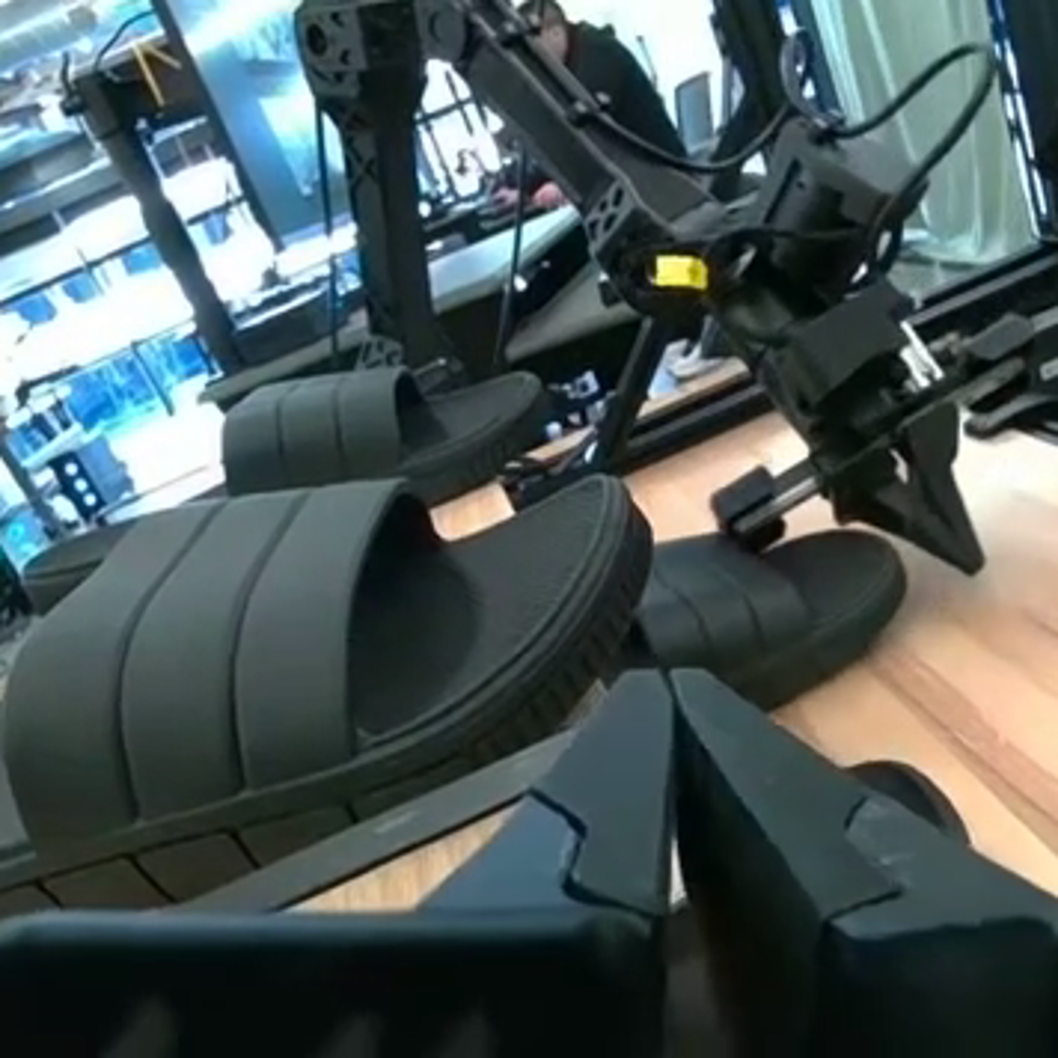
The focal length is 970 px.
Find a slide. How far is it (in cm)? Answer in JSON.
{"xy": [298, 658], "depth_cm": 19.4}
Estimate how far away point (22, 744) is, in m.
0.194
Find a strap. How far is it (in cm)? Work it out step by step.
Position in the image: (310, 432)
Edge pixels: (224, 441), (398, 421)
Size in the image = sqrt((398 - 224)^2 + (441 - 421)^2) = 175 px
True size: about 7.0 cm
Distance = focal length * true size / size in the image = 970 * 7.0 / 175 = 38.8 cm
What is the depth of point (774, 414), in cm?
77.9
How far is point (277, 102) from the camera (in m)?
1.092
